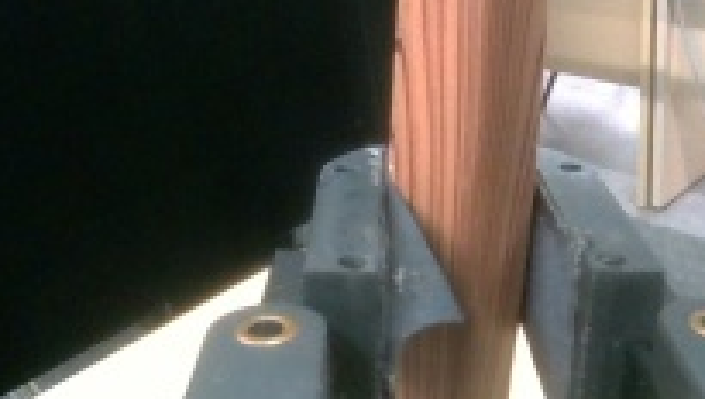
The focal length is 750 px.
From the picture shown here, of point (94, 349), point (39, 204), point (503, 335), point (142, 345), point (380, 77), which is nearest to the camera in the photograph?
point (503, 335)

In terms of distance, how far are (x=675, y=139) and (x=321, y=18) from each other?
39.63 inches

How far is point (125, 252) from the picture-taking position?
4.776 feet

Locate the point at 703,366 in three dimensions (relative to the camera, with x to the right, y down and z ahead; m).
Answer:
(0.031, 0.015, 0.066)

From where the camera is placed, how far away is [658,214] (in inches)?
77.65

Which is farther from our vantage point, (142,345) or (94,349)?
(94,349)

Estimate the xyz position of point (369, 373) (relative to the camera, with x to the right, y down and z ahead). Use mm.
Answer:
(2, 18, 78)

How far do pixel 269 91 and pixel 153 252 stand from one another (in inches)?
16.00

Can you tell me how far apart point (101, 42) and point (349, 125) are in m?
0.61

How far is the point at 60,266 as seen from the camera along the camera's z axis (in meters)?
1.37

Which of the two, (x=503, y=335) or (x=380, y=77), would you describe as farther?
(x=380, y=77)

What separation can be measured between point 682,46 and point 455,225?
1.87 metres

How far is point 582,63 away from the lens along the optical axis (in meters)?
1.96

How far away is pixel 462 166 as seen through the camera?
88 mm

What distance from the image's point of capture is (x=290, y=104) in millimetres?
1621

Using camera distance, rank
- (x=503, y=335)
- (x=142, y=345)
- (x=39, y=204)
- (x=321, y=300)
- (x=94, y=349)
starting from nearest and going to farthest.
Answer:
(x=321, y=300), (x=503, y=335), (x=142, y=345), (x=39, y=204), (x=94, y=349)

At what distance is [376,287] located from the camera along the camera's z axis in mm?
76

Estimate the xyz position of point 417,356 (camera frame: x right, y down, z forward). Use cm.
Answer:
(0.9, 2.0, 9.9)

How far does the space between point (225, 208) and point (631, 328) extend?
1533 millimetres

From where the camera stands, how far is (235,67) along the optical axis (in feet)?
4.97

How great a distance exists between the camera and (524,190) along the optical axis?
0.09m

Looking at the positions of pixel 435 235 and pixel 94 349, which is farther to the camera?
pixel 94 349

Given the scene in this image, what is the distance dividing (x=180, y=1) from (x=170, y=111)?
21.0 centimetres
